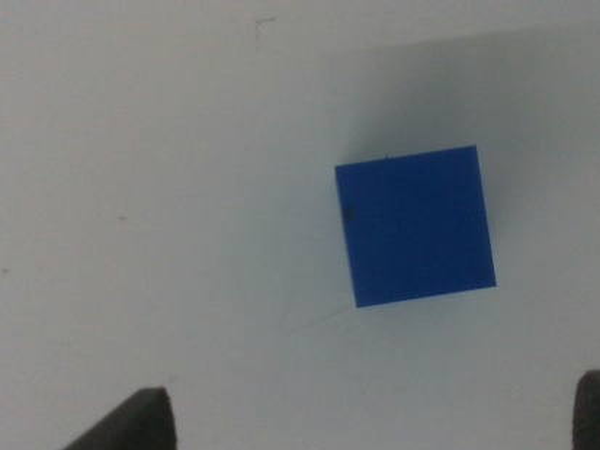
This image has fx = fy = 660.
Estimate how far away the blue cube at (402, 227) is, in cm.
22.6
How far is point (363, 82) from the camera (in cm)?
27.5
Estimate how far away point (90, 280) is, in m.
0.27
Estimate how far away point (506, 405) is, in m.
0.28
